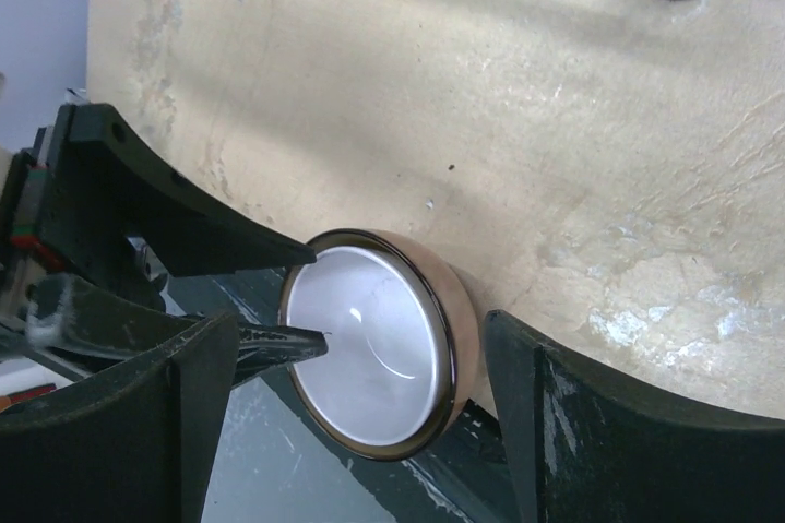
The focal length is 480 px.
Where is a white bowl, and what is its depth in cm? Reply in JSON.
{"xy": [358, 300], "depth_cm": 27.8}
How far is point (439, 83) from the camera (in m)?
0.27
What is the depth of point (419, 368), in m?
0.25
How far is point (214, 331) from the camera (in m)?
0.12
